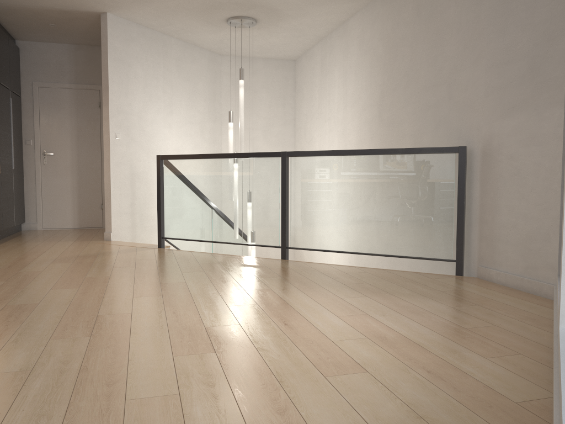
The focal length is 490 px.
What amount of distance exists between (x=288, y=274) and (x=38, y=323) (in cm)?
186

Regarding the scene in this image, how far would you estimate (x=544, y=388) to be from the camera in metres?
1.75

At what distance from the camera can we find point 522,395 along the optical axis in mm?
1703

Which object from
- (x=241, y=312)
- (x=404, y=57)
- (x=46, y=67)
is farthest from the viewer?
(x=46, y=67)

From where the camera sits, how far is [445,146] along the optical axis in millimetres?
4117

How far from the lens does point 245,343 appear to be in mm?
2229

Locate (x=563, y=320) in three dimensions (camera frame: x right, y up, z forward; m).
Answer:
(1.04, -0.40, 1.81)

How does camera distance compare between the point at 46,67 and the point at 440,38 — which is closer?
the point at 440,38

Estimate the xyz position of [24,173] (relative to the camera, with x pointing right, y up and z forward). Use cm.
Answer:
(-373, 56, 706)

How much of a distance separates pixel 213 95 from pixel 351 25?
2.58m

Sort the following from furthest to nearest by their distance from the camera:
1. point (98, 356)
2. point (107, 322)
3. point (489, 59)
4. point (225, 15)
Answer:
point (225, 15) > point (489, 59) > point (107, 322) > point (98, 356)

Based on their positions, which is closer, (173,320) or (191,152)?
(173,320)

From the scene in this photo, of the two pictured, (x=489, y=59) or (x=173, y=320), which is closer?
(x=173, y=320)

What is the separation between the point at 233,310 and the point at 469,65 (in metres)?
2.63

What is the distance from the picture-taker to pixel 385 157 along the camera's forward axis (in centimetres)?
406

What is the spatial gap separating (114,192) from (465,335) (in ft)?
15.4

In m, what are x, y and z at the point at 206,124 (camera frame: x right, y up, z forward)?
(-1.16, 1.33, 7.45)

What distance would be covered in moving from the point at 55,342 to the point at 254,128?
6.05 meters

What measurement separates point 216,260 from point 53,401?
2882 millimetres

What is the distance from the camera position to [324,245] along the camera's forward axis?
4.37m

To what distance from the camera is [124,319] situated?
2.61 m

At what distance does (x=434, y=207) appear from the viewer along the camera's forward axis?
3.89m

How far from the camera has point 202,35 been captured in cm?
667
